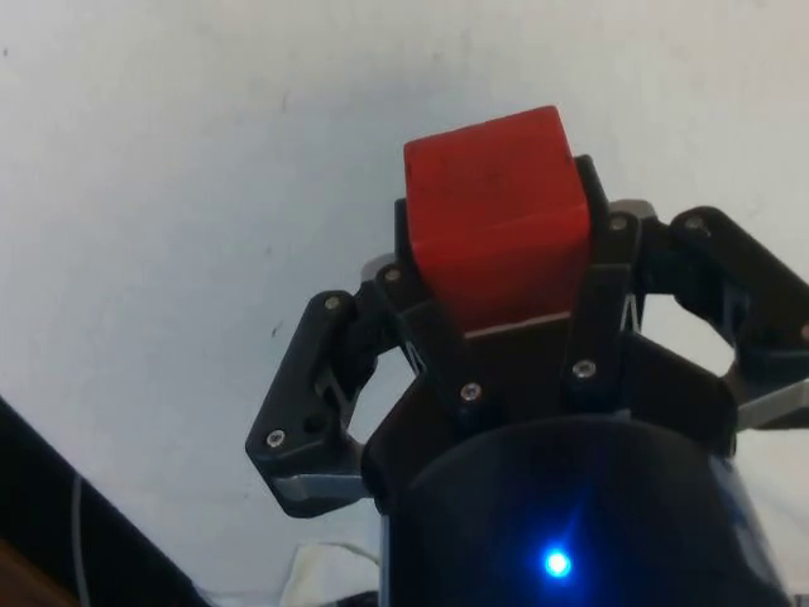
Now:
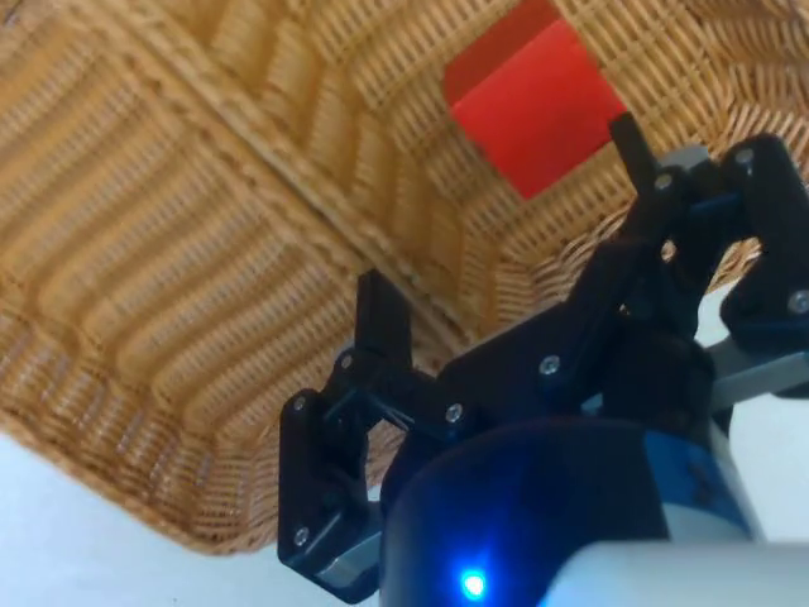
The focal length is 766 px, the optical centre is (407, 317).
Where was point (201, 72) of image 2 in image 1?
out of view
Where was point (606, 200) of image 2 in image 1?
out of view
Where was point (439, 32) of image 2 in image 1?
out of view
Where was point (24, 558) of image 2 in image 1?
out of view
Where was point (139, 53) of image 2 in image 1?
out of view
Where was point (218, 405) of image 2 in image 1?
out of view
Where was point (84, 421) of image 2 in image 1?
out of view
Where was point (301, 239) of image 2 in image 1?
out of view
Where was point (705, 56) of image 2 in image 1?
out of view
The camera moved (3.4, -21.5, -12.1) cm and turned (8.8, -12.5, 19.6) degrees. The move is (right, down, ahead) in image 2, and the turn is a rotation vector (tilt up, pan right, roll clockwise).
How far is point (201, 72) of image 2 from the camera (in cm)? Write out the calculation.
In image 1: out of view, so can't triangulate
Depth ≈ 28.3 cm
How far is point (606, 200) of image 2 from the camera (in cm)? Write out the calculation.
In image 1: out of view, so can't triangulate
Depth ≈ 36.7 cm
